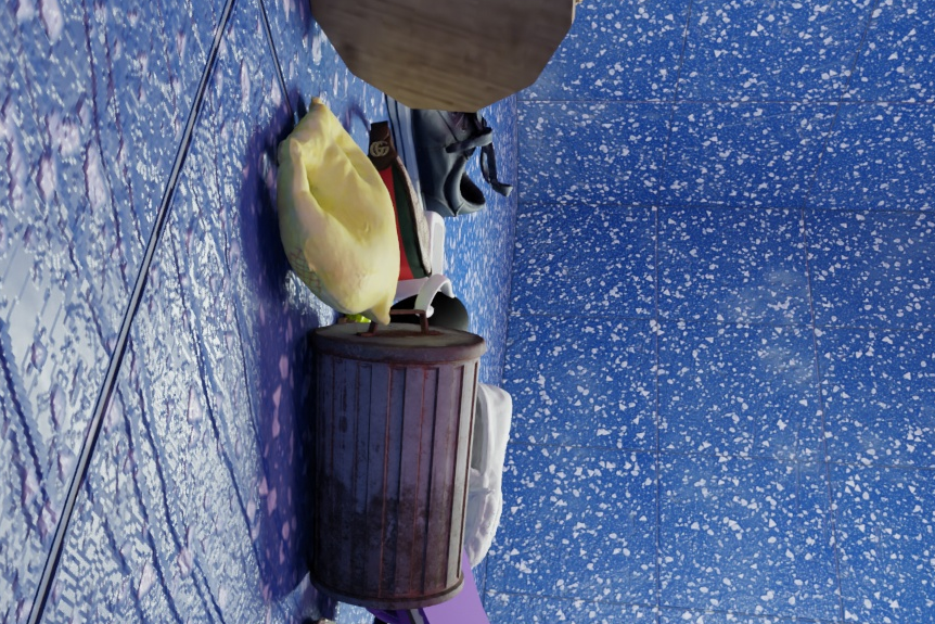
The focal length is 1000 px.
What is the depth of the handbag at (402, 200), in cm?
91.4
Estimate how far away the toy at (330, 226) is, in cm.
68.1
